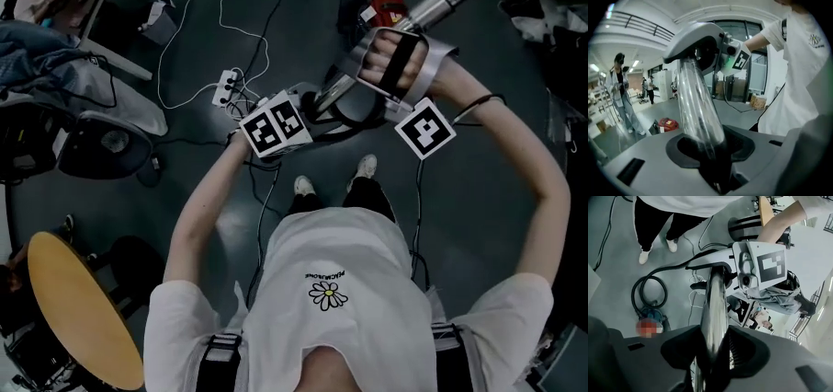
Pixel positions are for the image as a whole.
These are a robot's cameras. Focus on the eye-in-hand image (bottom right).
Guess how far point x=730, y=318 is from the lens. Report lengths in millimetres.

2486 millimetres

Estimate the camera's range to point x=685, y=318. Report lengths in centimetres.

134.1 centimetres

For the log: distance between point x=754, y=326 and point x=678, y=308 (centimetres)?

160.6 centimetres

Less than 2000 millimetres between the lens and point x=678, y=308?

yep

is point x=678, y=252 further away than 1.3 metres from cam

nope

